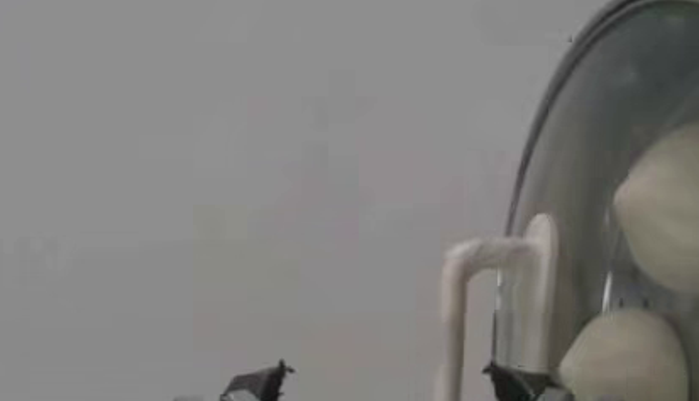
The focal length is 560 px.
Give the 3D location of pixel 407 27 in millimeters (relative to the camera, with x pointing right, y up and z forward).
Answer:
(58, 173, 577)

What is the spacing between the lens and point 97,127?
1.814 ft

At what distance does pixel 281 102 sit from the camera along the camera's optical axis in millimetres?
562

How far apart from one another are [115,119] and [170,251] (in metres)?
0.140

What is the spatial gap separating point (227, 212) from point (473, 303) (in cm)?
25.7

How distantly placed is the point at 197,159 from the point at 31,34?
20.5 cm

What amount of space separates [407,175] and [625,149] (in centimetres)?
25.9

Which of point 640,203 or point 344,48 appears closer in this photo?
point 640,203

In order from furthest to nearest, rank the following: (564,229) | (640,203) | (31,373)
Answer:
(31,373)
(564,229)
(640,203)

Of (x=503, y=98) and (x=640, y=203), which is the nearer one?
(x=640, y=203)

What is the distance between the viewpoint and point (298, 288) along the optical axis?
540 millimetres

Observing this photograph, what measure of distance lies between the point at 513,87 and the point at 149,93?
14.28 inches

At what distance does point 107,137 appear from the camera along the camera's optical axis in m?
0.552

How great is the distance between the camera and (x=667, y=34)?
250mm

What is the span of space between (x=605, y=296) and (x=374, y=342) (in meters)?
0.243

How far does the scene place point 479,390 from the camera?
54.1cm

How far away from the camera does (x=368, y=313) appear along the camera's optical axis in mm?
538

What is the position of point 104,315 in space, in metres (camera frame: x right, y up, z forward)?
(-0.236, -0.111, 0.530)

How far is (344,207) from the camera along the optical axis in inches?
21.68

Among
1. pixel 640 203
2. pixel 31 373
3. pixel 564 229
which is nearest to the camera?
pixel 640 203

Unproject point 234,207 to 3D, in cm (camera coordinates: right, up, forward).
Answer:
(-11.2, -0.7, 54.7)

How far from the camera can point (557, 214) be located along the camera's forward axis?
1.124 feet
